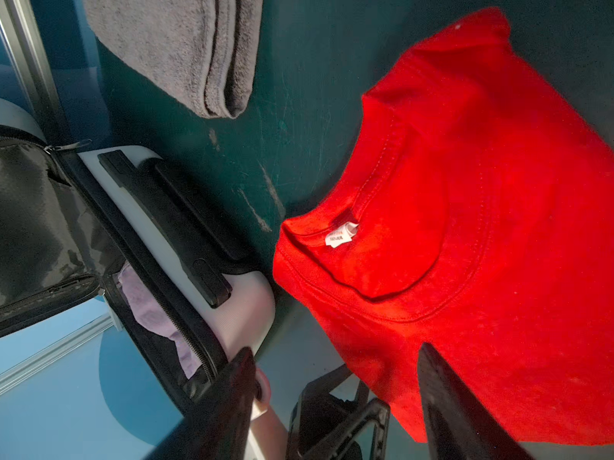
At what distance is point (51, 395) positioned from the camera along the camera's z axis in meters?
0.794

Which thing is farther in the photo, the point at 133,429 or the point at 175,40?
the point at 133,429

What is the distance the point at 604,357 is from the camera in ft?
0.372

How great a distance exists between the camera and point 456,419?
6.6cm

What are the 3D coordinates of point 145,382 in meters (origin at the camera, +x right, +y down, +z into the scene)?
(-0.494, 0.439, 0.871)

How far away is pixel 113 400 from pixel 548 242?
3.551 ft

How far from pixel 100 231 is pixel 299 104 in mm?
414

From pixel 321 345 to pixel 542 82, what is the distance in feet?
0.949

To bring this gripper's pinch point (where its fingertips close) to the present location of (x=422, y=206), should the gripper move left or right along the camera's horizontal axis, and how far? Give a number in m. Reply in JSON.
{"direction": "right", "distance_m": 0.061}

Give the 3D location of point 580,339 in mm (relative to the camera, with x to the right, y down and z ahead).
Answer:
(134, 51, 118)

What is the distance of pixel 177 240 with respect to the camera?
0.281 meters

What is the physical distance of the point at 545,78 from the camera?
0.331ft

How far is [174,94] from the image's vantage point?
23.3 centimetres

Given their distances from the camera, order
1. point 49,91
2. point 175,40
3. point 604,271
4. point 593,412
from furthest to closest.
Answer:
1. point 49,91
2. point 175,40
3. point 593,412
4. point 604,271

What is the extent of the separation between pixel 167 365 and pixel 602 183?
63.3 centimetres

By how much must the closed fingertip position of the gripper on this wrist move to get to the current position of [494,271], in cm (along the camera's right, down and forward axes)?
(9.4, -2.5, 3.5)

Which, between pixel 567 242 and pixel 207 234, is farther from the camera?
pixel 207 234

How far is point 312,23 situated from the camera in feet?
0.519

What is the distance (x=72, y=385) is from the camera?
0.817m

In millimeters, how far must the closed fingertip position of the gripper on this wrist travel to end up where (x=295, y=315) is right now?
226

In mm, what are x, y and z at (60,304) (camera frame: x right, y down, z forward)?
(-454, 128, 531)

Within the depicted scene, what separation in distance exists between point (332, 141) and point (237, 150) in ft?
0.374

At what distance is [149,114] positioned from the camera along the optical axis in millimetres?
348

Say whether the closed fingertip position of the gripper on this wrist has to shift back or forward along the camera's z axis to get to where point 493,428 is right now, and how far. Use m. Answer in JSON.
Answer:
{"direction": "back", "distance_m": 0.038}

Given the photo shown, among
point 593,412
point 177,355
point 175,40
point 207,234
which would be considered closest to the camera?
point 593,412

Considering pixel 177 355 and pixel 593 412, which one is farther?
pixel 177 355

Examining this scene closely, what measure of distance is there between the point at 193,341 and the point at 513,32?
300 millimetres
